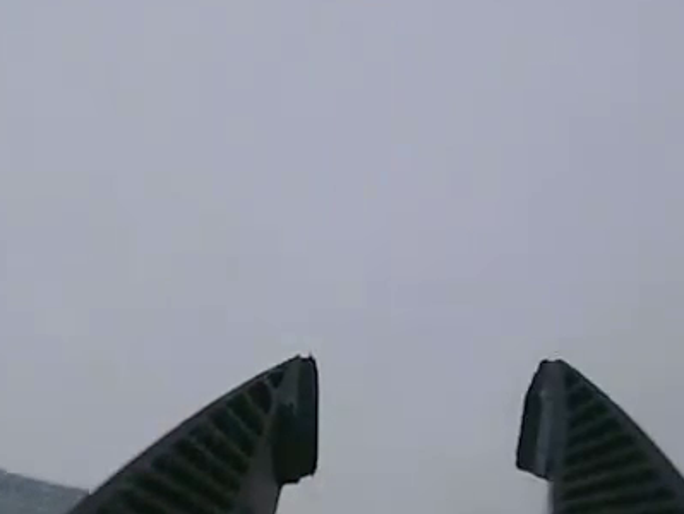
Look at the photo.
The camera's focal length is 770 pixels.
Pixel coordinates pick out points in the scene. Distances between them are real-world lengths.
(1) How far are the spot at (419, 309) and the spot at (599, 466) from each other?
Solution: The distance is about 11.3 in.
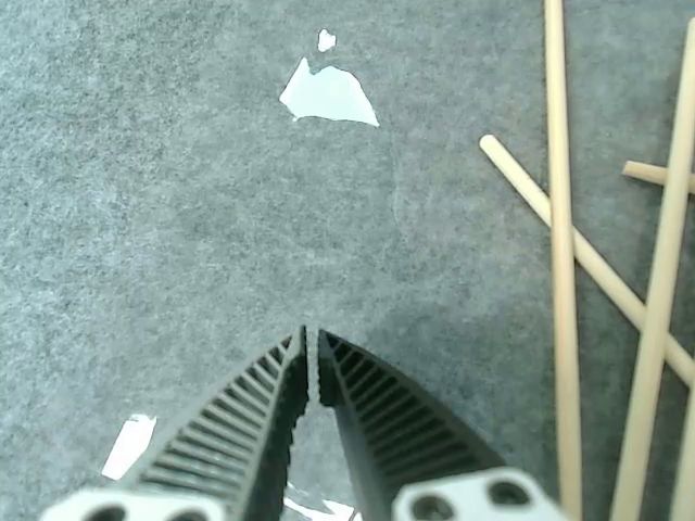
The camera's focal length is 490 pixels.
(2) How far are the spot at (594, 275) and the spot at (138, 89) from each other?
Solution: The distance is about 7.3 in.
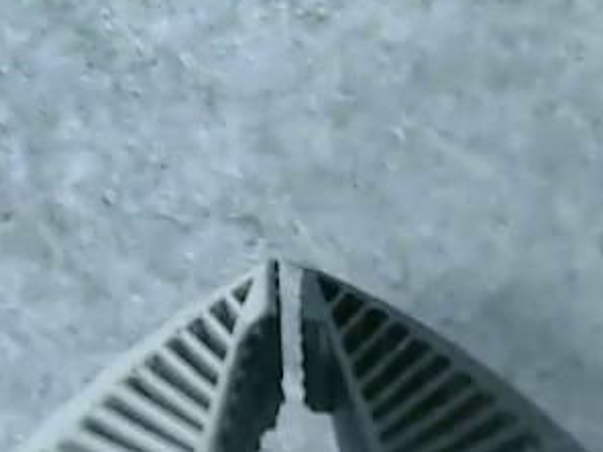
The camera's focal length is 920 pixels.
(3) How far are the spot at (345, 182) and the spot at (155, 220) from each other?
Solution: The distance is about 1.2 in.
